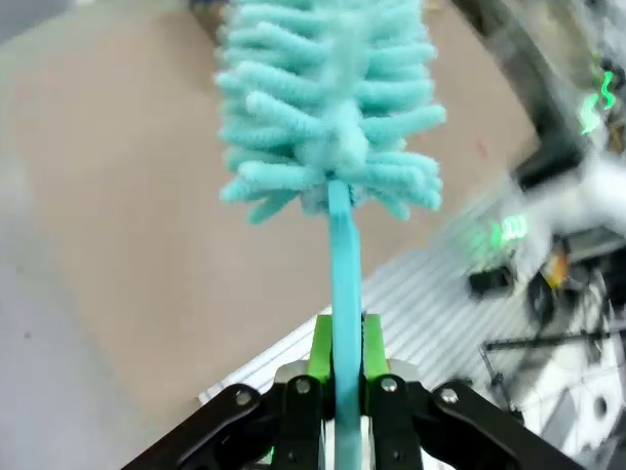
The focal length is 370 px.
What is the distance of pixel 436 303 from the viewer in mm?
833

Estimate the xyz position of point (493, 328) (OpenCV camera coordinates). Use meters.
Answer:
(0.483, 0.251, 0.898)

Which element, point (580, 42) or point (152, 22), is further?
point (580, 42)

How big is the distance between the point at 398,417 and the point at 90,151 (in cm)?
54.2

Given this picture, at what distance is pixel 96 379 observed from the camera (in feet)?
1.392

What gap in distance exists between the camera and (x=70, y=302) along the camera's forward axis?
1.392 ft

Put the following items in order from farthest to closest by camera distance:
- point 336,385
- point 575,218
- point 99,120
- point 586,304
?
point 586,304 → point 575,218 → point 99,120 → point 336,385

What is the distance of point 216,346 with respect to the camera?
1.586 ft

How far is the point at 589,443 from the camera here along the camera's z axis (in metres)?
0.866

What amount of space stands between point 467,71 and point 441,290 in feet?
1.936

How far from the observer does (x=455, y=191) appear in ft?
2.440

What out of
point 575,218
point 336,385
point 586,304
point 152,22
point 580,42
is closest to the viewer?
point 336,385

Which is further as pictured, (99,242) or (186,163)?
(186,163)

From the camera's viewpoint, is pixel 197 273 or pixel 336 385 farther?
pixel 197 273

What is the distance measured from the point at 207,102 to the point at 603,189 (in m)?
0.840

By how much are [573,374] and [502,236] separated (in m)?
0.489

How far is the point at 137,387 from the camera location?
42.5 cm

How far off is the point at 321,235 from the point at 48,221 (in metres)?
0.414

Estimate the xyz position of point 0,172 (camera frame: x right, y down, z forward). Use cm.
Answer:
(-46.4, -9.4, 40.8)

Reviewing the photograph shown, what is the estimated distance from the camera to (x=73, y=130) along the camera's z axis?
0.462m

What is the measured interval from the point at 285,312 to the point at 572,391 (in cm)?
94.1

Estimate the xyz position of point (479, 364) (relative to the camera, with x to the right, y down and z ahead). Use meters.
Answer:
(0.428, 0.332, 0.850)

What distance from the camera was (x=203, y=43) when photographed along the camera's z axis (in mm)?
584
